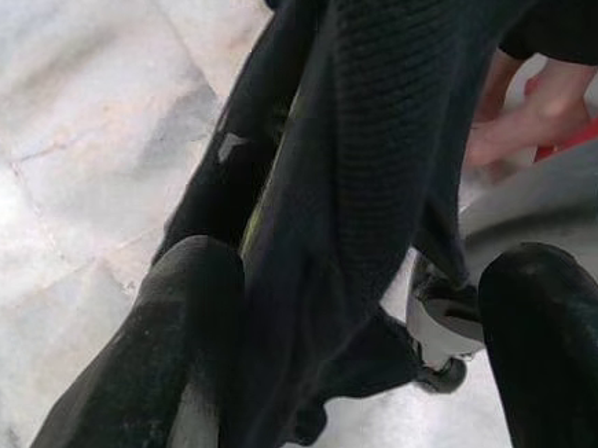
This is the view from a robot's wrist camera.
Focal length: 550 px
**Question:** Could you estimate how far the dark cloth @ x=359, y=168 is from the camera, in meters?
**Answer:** 0.080

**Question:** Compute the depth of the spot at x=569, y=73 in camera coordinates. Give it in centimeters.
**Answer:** 74.6

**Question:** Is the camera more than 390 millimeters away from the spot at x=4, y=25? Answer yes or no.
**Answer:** yes

